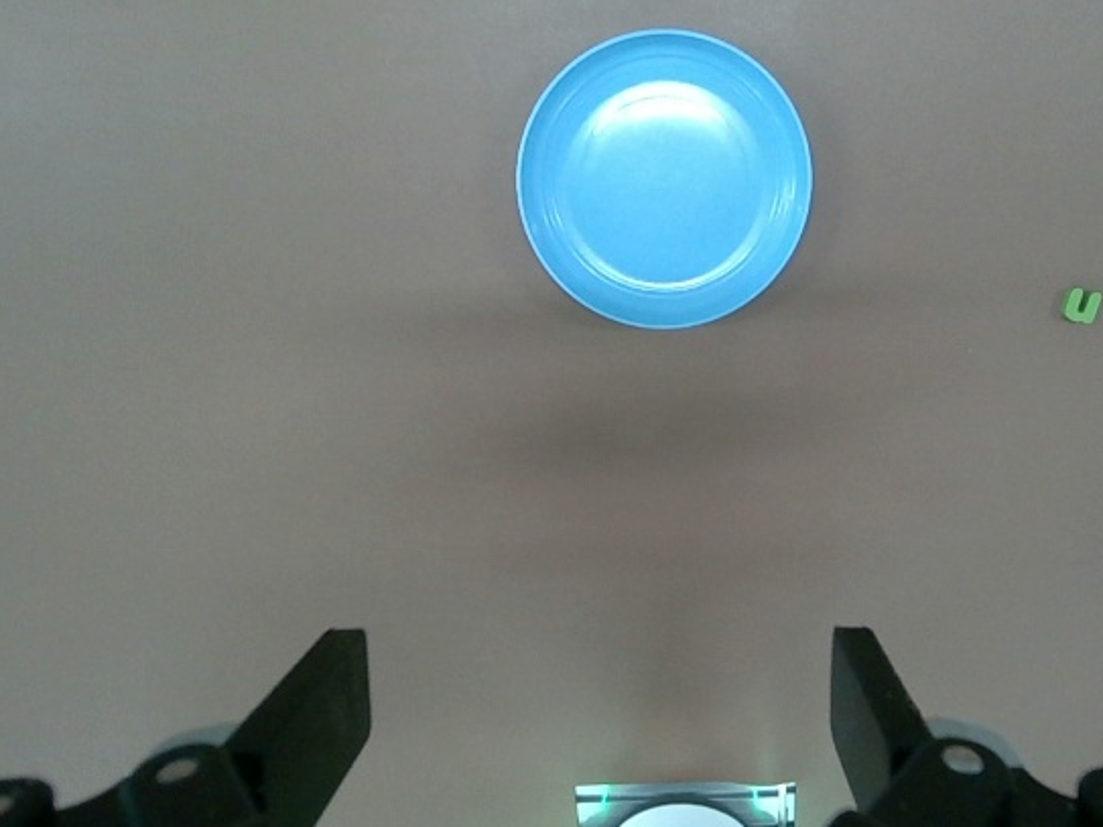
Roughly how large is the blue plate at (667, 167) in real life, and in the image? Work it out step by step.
True span ~ 19.5 cm
Edges: (664, 31), (664, 328)
Span in pixels = 328 - 31 = 297 px
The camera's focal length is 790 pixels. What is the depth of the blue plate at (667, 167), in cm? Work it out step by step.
Distance from the camera = focal length * true span / span in pixels = 790 * 19.5 / 297 = 51.9 cm
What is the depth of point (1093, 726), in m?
0.666
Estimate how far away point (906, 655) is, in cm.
64.7
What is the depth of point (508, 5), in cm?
51.6
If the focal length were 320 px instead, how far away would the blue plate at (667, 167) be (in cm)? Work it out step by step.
Distance from the camera = focal length * true span / span in pixels = 320 * 19.5 / 297 = 21.0 cm
